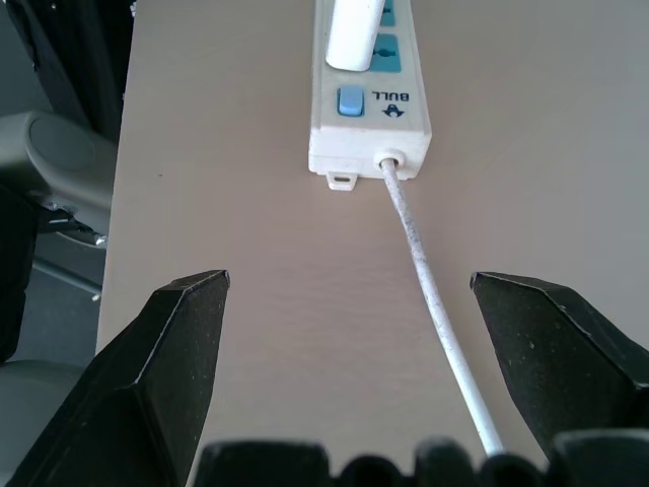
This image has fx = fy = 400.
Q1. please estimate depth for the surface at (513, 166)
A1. 25.5 centimetres

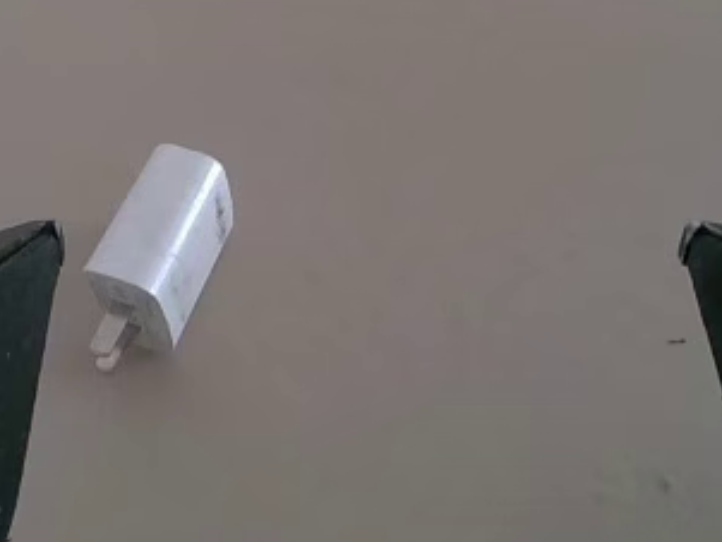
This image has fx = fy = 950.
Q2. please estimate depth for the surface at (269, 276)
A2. 26.6 centimetres

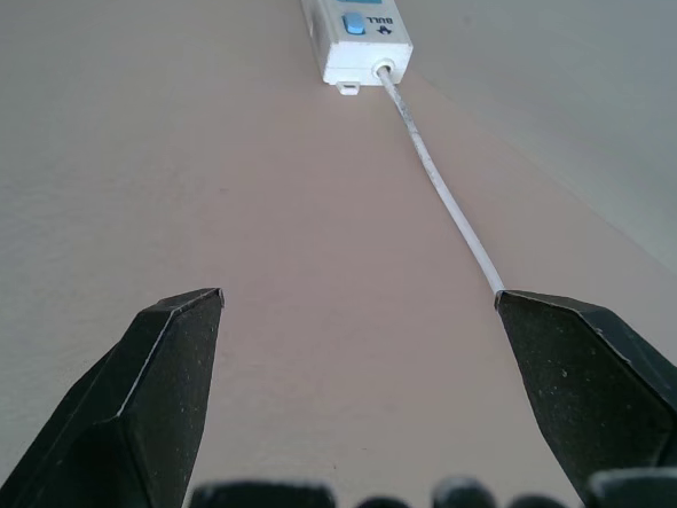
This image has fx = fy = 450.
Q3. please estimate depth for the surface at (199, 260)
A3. 25.5 centimetres

